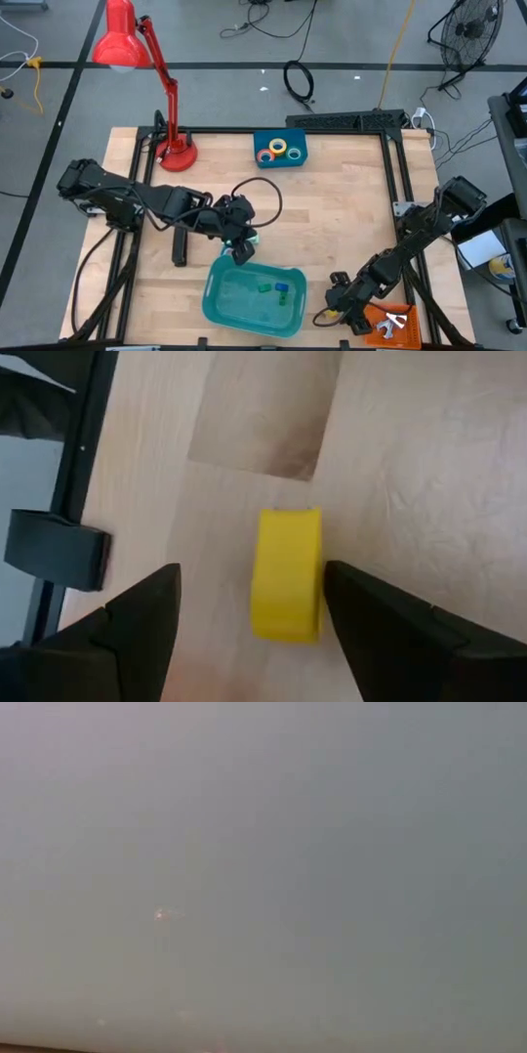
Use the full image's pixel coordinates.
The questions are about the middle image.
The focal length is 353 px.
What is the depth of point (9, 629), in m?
1.30
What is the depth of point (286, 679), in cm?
11.0
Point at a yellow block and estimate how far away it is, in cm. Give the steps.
Location: (286, 575)
Edge pixels: (286, 510), (286, 642)
Apparent size = 642 - 510 = 132 px
Physical size ~ 3.6 cm
Distance = focal length * physical size / apparent size = 353 * 3.6 / 132 = 9.6 cm
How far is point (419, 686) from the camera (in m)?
0.06
